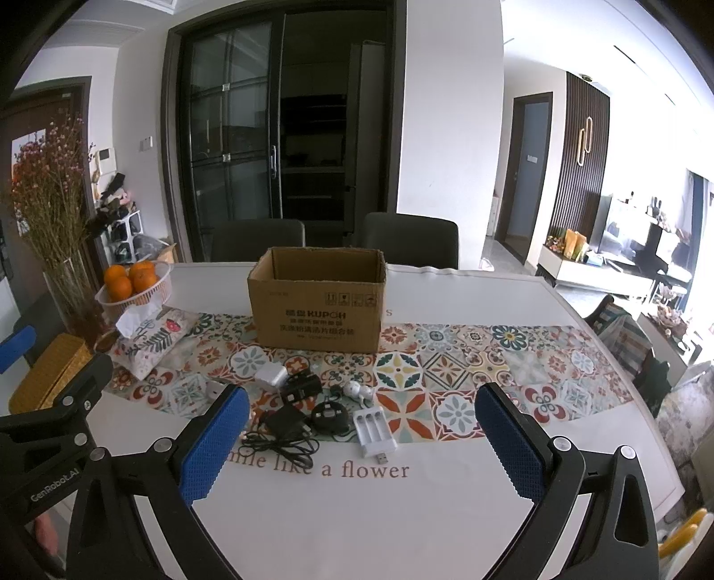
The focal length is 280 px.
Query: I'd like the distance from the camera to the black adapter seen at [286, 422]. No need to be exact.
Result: 35 cm.
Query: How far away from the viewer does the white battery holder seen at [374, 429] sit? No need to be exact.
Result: 37 cm.
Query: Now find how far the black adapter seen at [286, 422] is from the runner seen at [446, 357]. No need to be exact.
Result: 32 cm.
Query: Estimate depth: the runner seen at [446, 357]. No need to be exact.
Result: 52 cm.
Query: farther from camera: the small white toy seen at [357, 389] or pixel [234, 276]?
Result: Pixel [234, 276].
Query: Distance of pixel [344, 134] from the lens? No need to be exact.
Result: 163 cm.
